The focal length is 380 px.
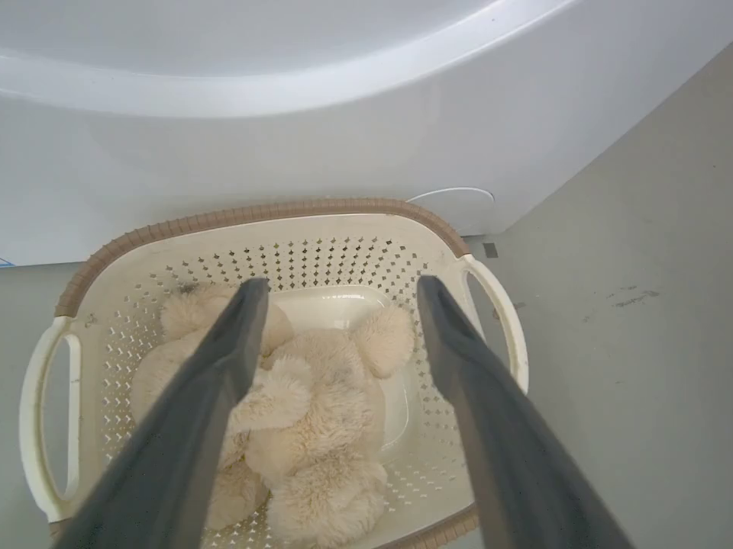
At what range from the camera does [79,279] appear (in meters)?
0.238

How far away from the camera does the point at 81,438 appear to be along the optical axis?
0.743ft

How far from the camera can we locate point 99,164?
22.9cm

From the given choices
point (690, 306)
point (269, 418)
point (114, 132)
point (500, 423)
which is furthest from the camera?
point (690, 306)

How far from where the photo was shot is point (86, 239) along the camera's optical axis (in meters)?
0.314

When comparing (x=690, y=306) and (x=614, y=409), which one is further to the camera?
(x=690, y=306)

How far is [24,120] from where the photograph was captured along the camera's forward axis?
0.610ft

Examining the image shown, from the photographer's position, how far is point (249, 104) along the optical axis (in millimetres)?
208

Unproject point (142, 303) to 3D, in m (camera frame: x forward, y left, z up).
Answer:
(0.300, 0.186, -0.024)

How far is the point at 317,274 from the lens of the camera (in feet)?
1.272

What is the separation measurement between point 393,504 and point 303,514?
70 mm

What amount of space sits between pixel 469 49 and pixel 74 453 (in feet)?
1.072

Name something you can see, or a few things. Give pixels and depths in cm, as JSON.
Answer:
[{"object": "fluffy cream-beige teddy bear", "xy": [320, 404], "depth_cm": 27.6}, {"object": "oval cream plastic basket", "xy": [251, 218], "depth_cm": 28.2}]

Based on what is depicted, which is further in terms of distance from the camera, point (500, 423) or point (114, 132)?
point (114, 132)

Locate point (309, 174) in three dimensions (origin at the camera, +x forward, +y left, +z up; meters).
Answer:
(0.275, 0.044, 0.074)

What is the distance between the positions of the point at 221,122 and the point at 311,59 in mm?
63

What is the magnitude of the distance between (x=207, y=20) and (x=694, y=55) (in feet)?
0.915

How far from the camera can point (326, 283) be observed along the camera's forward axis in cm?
40.7
